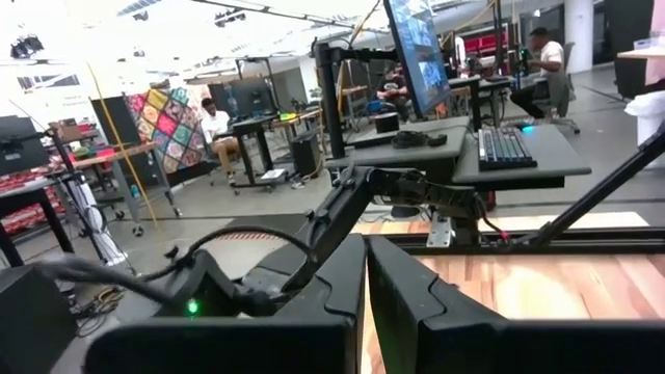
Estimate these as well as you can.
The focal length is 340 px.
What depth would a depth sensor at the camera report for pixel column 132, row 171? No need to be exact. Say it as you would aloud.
three hundred ninety-one centimetres

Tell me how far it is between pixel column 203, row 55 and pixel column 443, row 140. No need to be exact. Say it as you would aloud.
five hundred fifty-two centimetres

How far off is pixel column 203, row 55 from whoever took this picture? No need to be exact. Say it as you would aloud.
five hundred fifty-four centimetres

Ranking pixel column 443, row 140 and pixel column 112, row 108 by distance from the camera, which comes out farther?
pixel column 112, row 108

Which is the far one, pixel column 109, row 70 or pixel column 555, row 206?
pixel column 109, row 70

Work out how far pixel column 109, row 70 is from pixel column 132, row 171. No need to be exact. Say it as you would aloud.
two hundred thirty-six centimetres

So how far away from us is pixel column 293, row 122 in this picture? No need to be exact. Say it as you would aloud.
four hundred sixty-six centimetres

